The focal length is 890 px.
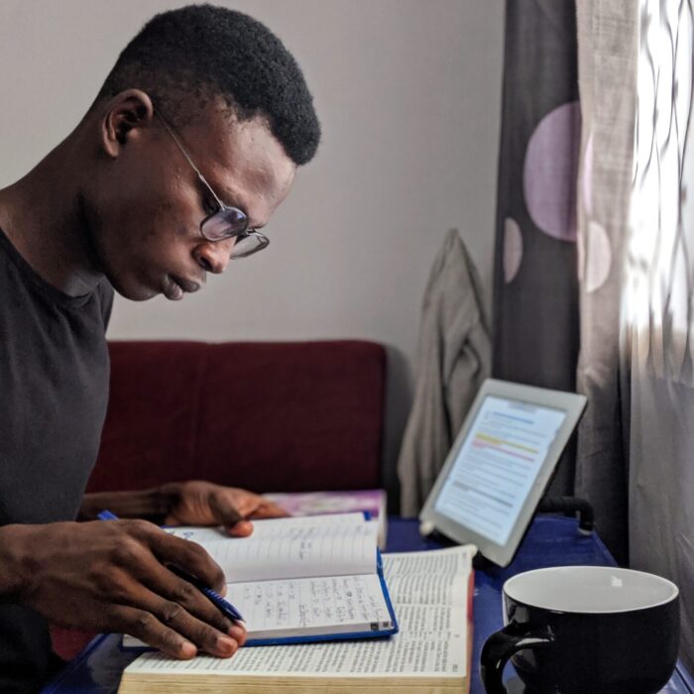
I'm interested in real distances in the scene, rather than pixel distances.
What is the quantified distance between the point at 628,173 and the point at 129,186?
705 mm

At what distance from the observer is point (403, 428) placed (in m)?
2.14

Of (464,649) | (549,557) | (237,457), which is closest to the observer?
(464,649)

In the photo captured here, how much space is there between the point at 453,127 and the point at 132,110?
126cm

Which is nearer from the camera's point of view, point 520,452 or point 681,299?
point 681,299

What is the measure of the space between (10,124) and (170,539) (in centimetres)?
169

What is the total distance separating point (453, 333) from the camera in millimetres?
1929

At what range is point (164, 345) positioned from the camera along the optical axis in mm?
2074

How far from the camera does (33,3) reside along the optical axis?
2.09 m

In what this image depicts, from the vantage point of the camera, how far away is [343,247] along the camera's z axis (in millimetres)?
2113

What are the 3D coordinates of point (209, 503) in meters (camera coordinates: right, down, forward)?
(-0.18, 0.20, 1.14)

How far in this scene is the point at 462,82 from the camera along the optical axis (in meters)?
2.06

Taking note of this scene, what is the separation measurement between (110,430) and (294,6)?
106cm

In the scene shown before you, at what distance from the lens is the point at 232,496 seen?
3.81 feet

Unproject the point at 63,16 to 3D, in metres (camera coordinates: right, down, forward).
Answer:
(-0.67, -0.78, 2.09)

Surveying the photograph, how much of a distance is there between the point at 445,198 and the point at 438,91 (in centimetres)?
25

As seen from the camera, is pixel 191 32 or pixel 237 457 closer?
pixel 191 32

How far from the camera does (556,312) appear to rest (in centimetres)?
148

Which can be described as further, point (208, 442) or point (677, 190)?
point (208, 442)

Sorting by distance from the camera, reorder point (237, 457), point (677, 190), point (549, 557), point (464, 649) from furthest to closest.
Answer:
1. point (237, 457)
2. point (549, 557)
3. point (677, 190)
4. point (464, 649)

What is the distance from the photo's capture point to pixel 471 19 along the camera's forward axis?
2.04 m

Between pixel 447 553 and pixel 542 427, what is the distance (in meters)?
0.22

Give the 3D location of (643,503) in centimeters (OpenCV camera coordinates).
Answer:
(36, 19, 107)
